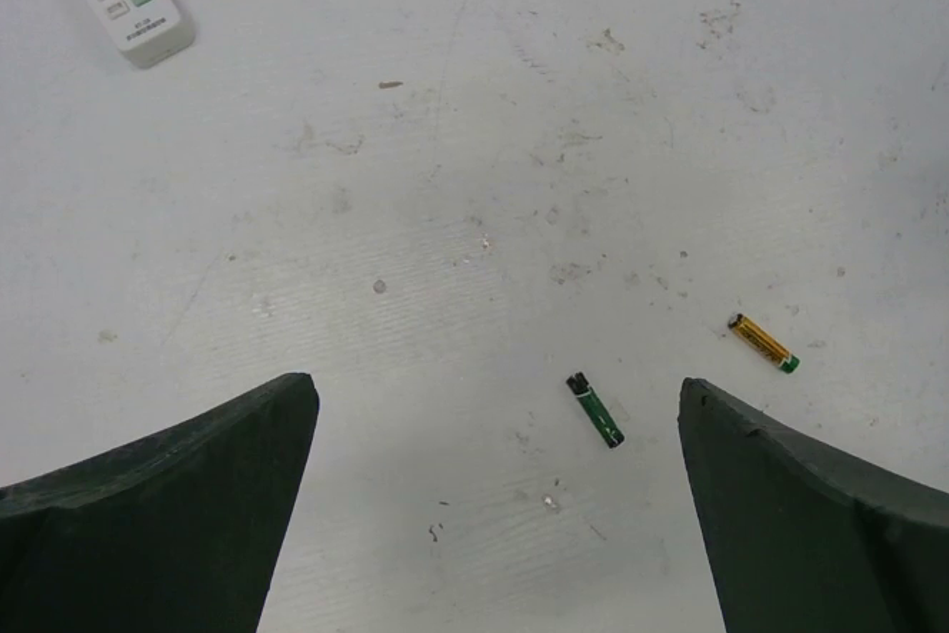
Someone named the side of the remote control that the copper-gold battery located at (745,329) is on and got it right. Which side did they name, right or left?
right

Would a leftward sideways sweep of the gripper, in the camera's view, be the direction that could clip the remote control?
yes

Using top-left origin pixel coordinates, which of the copper-gold battery located at (745,329) or the remote control has the minimum vertical coordinate?
the remote control

